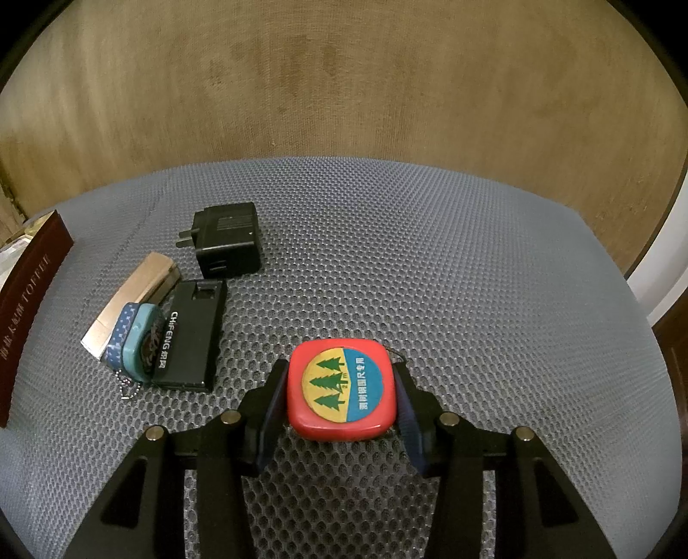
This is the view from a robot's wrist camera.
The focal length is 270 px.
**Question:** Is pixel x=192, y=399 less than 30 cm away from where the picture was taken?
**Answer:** yes

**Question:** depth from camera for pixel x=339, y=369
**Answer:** ~10.9 cm

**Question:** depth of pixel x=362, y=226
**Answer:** ~23.9 cm

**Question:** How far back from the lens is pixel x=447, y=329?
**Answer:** ~17.8 cm

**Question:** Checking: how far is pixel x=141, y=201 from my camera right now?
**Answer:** ~25.5 cm

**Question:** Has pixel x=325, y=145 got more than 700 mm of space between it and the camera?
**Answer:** no

